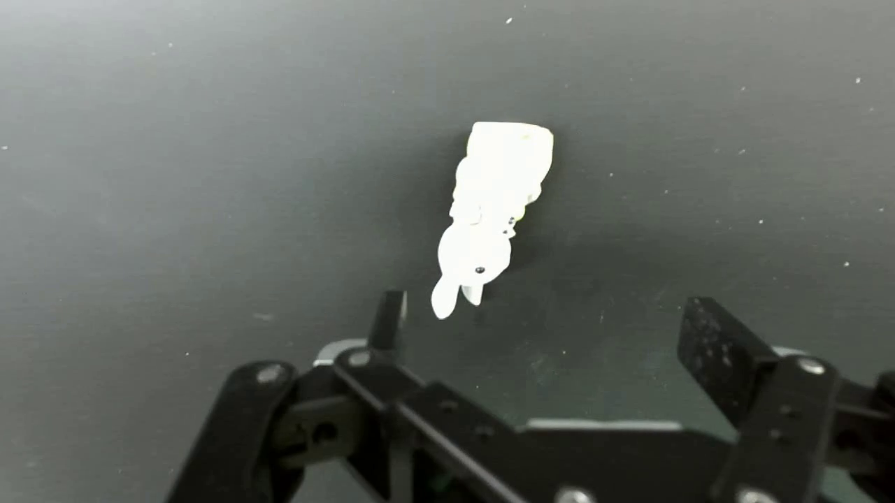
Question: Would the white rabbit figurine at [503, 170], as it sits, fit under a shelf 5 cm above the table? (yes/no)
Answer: Yes

